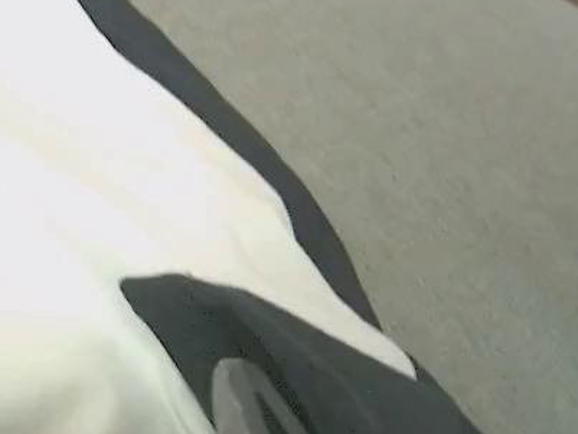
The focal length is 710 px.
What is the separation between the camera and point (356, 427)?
0.183 metres

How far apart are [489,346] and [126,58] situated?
182mm

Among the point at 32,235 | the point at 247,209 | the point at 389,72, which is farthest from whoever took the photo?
the point at 389,72

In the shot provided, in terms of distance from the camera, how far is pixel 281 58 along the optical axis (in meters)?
0.349

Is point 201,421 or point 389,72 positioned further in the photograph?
point 389,72

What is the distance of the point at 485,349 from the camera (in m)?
0.285

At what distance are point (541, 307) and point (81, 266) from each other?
188 millimetres

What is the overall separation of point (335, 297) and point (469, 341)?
6.5cm

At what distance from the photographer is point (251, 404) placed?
0.300ft

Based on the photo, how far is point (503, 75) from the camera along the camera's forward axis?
414 millimetres

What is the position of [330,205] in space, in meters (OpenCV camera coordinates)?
(0.014, -0.004, 0.293)

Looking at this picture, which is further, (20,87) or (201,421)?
(20,87)

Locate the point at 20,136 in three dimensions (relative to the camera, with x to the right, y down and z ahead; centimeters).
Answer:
(-9.5, -3.0, 24.5)

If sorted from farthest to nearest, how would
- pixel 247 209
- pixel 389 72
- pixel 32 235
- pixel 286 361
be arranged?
pixel 389 72 → pixel 247 209 → pixel 32 235 → pixel 286 361

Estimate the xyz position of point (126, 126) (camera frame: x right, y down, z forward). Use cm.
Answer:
(-6.1, -3.5, 26.5)

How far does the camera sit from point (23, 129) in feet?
0.814

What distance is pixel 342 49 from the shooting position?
374 mm

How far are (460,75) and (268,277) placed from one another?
20.1 centimetres

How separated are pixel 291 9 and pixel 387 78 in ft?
0.206

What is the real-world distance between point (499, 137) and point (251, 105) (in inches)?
4.93

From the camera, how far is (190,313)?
210 millimetres

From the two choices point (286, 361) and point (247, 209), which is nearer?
point (286, 361)

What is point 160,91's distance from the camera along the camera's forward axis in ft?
0.924
